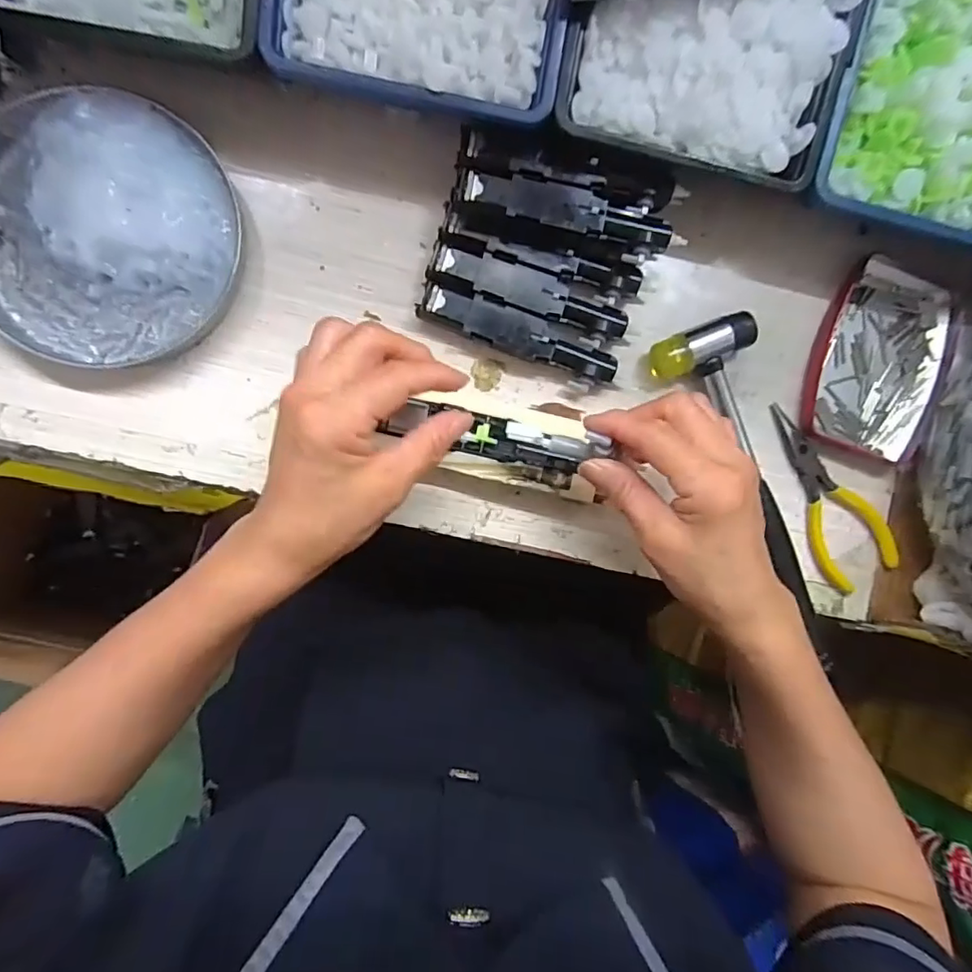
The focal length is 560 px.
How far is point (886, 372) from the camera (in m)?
0.34
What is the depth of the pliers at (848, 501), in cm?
35.5
